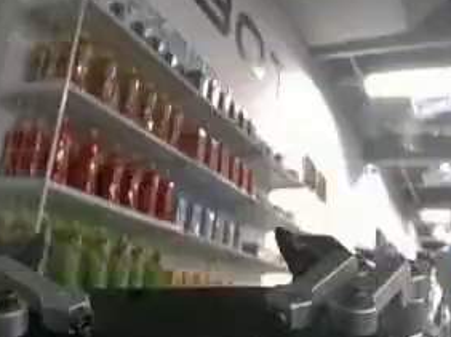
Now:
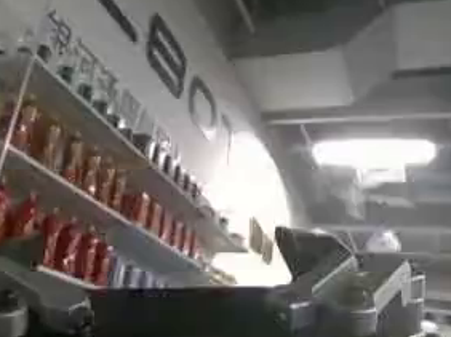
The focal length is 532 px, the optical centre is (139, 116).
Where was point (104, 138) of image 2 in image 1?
[159, 75]
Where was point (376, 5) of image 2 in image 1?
out of view
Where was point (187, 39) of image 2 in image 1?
out of view
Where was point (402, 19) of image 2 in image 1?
out of view
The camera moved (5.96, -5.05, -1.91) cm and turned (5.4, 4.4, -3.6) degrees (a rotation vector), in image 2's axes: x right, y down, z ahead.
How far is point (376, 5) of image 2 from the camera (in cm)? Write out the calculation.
Same point in image 1: out of view, so can't triangulate
Depth by eye ≈ 447.5 cm
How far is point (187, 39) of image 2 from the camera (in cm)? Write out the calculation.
Same point in image 1: out of view, so can't triangulate
Depth by eye ≈ 408.2 cm
